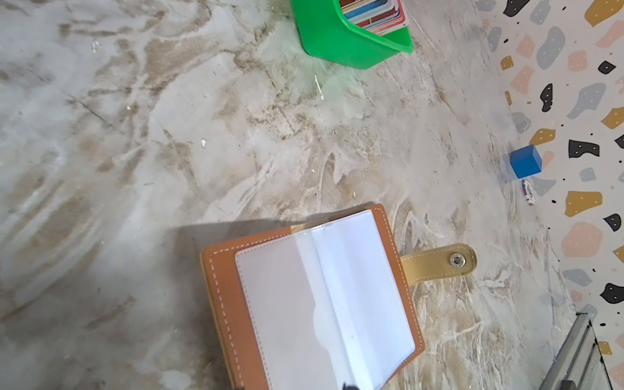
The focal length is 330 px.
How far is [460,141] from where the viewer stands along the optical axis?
409mm

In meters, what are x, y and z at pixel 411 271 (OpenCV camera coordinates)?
(0.074, 0.054, 0.253)

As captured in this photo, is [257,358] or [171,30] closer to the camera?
[257,358]

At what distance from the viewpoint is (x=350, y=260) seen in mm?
209

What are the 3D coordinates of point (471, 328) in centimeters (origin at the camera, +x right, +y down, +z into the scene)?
(14.5, 11.5, 30.9)

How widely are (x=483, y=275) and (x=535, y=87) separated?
1.460 feet

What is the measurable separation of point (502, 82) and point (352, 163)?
54.8 centimetres

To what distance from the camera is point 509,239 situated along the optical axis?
17.25 inches

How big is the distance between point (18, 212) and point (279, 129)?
135 mm

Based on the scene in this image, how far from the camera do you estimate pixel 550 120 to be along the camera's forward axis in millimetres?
629

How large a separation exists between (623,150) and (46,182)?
29.49 inches

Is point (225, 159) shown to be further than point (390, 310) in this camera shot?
No

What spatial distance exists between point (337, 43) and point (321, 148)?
71 mm

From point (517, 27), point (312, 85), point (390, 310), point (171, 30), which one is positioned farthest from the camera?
point (517, 27)

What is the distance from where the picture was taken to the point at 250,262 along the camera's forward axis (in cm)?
14.9

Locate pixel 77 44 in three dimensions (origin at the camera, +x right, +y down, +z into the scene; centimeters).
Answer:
(-10.0, -6.0, 14.1)

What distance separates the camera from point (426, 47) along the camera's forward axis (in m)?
0.414

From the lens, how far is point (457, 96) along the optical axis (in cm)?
44.3

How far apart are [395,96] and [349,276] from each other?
0.624 ft

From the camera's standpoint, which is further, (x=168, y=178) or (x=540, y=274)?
(x=540, y=274)

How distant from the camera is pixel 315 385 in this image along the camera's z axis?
16.0 cm

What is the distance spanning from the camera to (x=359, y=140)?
0.267 metres

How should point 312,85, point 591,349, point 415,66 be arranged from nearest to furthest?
point 312,85, point 415,66, point 591,349
